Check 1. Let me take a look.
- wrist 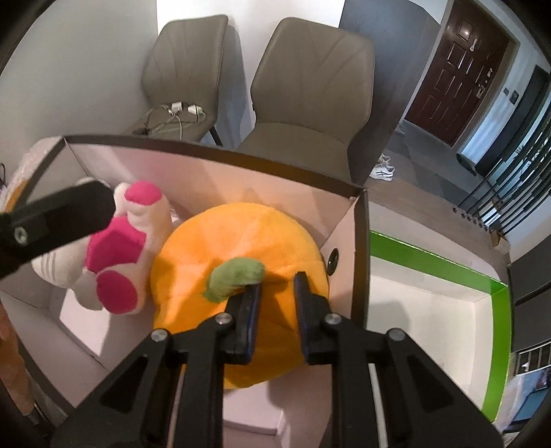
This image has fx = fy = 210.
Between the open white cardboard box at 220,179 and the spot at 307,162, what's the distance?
63.0 cm

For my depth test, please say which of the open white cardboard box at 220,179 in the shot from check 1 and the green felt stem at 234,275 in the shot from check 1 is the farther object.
the open white cardboard box

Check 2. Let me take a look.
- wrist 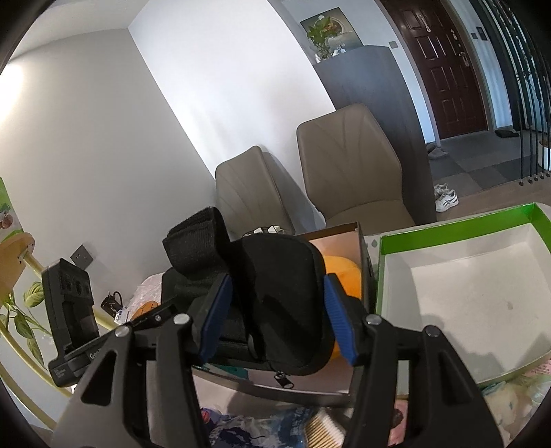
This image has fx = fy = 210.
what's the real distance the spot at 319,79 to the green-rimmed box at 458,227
92.3 cm

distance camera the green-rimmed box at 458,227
20.0 cm

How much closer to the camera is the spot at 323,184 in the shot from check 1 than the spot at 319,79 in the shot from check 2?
67.4 cm

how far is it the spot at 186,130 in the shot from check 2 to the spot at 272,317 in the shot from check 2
139.0 cm

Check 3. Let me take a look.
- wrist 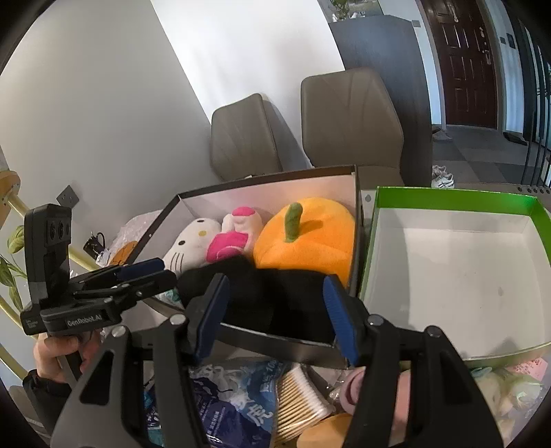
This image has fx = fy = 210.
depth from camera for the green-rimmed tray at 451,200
19.8 cm

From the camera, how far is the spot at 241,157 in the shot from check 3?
116.6 cm

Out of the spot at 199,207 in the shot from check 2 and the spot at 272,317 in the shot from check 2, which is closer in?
the spot at 272,317 in the shot from check 2

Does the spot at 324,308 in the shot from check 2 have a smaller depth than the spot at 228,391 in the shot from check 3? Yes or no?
yes

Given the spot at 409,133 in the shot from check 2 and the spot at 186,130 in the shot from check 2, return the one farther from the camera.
the spot at 186,130 in the shot from check 2

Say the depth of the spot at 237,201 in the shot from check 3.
33.7 cm

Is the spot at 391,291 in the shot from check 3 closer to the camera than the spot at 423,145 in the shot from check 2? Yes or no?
yes

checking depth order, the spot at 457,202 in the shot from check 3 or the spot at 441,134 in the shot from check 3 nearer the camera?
the spot at 457,202 in the shot from check 3

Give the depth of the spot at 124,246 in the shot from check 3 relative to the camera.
59.1 cm

